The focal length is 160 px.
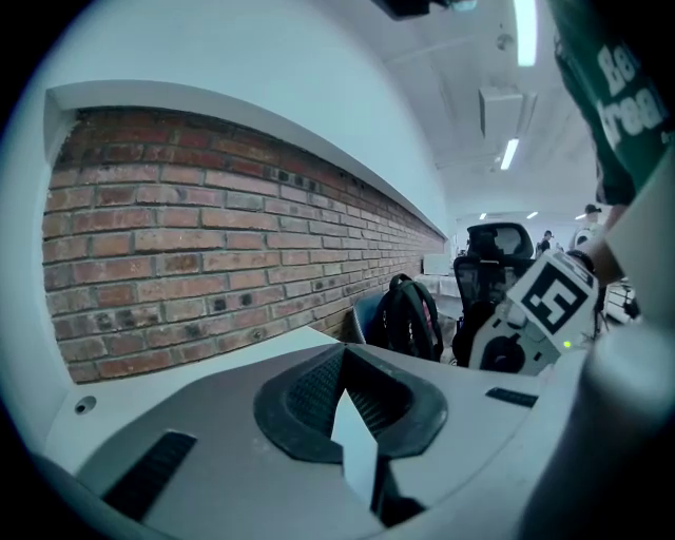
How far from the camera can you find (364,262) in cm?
89.7

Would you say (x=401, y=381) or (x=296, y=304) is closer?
(x=401, y=381)

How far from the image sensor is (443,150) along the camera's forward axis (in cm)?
235.5

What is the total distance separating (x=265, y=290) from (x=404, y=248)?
1.26 meters

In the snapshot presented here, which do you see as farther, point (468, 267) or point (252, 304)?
point (468, 267)

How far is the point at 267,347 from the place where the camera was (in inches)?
17.10

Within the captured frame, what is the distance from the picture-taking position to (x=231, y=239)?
1.298 ft

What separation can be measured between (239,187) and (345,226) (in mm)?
491

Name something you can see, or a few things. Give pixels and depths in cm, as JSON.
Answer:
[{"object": "dark backpack", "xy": [409, 316], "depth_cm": 58.6}]

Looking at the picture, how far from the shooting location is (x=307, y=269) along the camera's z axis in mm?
603

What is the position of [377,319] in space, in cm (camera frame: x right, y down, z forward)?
(15.2, 21.2, 64.9)

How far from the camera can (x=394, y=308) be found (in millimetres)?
593

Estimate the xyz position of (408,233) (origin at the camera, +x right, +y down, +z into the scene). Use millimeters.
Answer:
(671, -352, 1494)

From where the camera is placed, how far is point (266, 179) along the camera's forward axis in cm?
45.8

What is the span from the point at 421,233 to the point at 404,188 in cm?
106.5

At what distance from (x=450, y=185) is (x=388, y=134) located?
3678mm

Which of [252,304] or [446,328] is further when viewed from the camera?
[446,328]

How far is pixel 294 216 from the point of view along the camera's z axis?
0.55 meters
